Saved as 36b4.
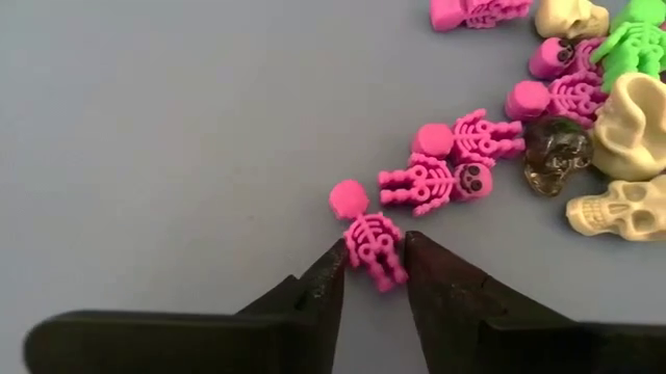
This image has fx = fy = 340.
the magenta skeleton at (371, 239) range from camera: 9.9 centimeters
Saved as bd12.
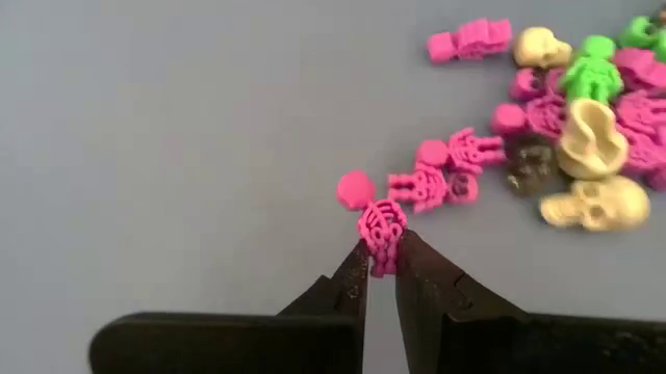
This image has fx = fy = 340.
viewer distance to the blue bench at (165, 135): 15.2 centimeters
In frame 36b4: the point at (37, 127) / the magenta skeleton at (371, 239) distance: 12.7 centimeters
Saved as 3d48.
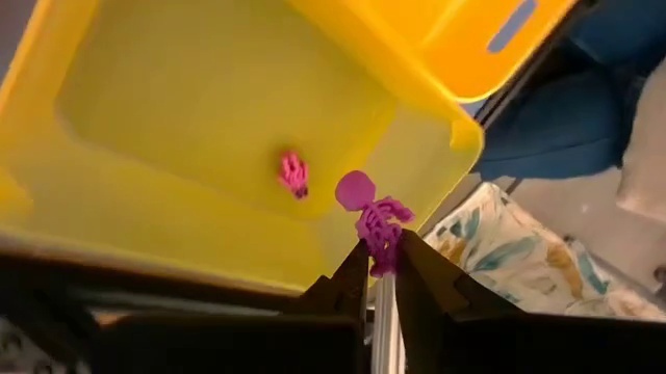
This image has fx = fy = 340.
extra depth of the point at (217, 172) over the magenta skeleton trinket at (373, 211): 10.1 centimeters
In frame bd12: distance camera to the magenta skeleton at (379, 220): 10.2 centimeters
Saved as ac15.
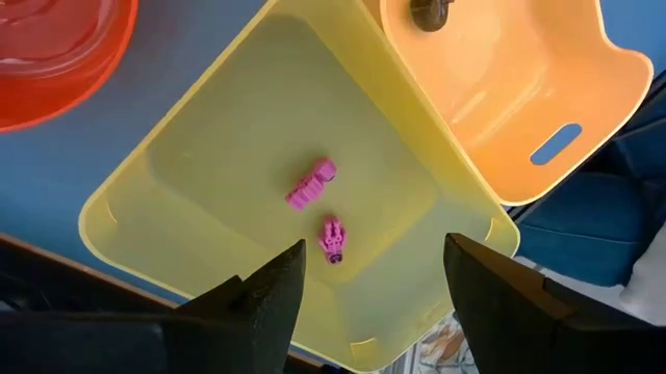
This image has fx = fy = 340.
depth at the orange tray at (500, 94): 21.6 centimeters
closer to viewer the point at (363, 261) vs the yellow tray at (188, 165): the yellow tray at (188, 165)
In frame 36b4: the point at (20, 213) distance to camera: 11.5 centimeters
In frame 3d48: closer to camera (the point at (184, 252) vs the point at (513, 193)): the point at (184, 252)
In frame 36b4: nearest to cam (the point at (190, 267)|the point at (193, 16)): the point at (190, 267)
